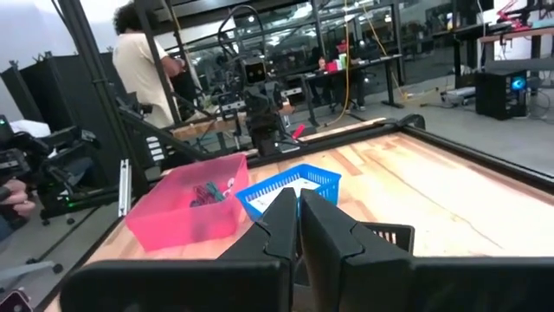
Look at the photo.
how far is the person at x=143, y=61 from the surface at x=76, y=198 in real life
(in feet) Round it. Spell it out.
Four feet
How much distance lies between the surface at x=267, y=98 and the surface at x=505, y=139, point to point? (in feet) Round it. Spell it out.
Nine feet
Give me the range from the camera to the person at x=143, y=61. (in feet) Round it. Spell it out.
Six feet
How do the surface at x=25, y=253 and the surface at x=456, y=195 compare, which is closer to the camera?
The surface at x=456, y=195
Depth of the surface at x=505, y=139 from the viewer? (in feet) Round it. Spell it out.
Eight feet
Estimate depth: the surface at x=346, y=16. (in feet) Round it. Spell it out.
Fourteen feet
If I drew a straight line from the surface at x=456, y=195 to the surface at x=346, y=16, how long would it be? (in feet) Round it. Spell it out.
Fifteen feet
